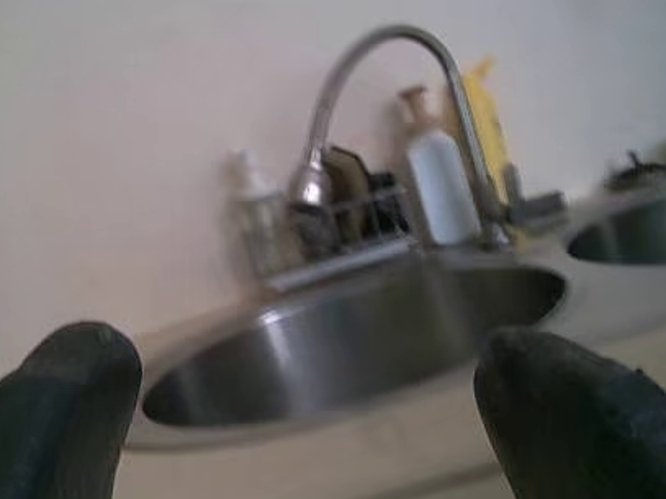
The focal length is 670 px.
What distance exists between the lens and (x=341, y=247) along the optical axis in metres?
0.78

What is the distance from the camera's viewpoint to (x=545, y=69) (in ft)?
2.80

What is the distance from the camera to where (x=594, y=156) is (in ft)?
2.85

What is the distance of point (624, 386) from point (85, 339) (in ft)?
0.22

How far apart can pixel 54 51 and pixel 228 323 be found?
0.40m

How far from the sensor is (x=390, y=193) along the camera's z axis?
782 mm

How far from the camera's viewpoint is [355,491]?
0.30 m

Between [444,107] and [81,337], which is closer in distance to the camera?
[81,337]

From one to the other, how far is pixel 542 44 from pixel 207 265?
1.628ft

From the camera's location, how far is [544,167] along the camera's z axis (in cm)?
86.2

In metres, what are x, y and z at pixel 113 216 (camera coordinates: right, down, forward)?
(-0.277, -0.041, 0.818)

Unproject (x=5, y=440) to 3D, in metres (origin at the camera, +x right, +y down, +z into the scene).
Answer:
(-0.032, 0.019, 0.062)

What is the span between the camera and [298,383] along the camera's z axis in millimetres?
725

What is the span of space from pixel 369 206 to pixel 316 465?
18.73 inches

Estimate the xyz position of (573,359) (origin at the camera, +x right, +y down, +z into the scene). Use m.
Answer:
(0.030, 0.014, 0.086)

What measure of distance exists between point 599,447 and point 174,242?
78.9 centimetres

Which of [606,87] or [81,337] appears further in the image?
[606,87]

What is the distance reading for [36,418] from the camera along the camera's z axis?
0.07m

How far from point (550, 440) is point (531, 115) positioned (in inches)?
32.34

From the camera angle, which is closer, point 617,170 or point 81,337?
point 81,337

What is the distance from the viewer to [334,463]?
0.33 m
